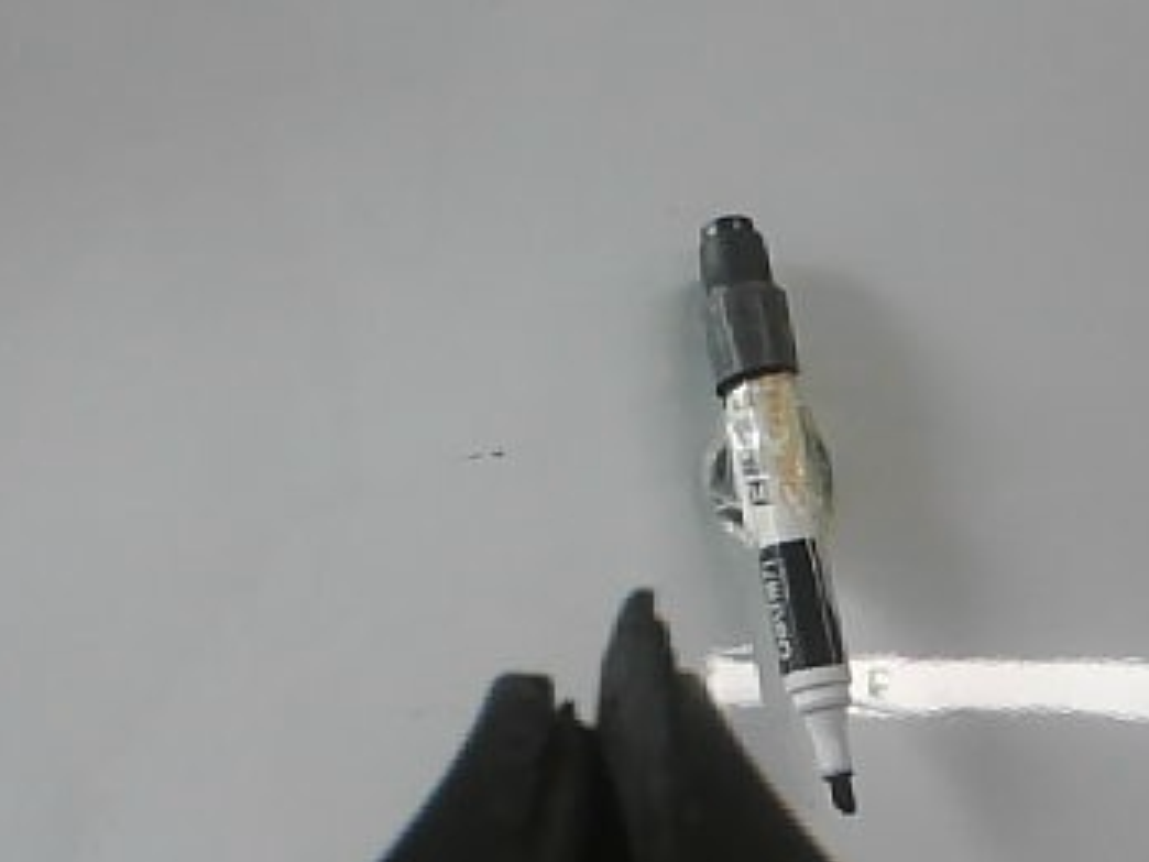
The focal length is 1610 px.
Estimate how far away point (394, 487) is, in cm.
38.3
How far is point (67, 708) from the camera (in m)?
0.369
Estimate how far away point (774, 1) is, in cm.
41.3
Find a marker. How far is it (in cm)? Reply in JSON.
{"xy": [780, 473], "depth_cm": 35.6}
